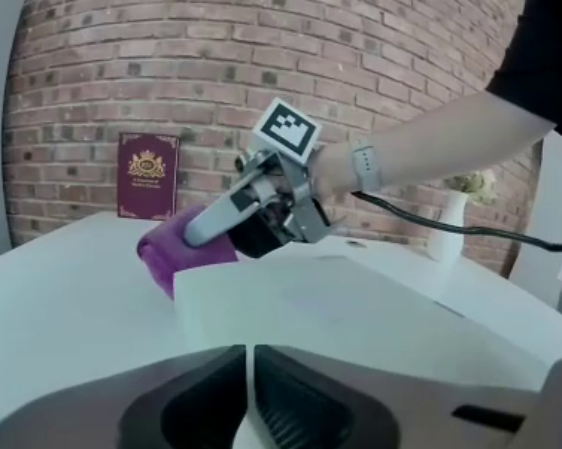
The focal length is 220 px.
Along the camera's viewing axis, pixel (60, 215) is 0.511 m out.
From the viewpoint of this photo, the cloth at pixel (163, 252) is 0.197 m away.
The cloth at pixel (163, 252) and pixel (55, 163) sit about 0.655 m from each other.
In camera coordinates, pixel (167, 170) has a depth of 0.514 m.
